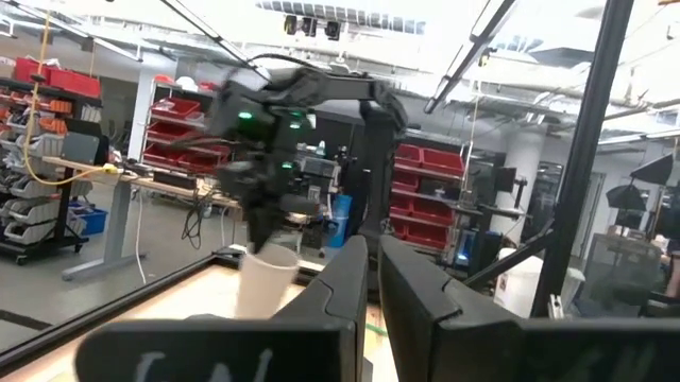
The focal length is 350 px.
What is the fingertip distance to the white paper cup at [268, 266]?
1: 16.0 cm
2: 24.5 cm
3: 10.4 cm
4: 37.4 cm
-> 4
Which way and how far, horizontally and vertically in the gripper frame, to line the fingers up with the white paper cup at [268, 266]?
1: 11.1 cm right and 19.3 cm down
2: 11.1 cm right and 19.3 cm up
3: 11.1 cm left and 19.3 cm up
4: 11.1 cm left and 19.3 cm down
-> 4
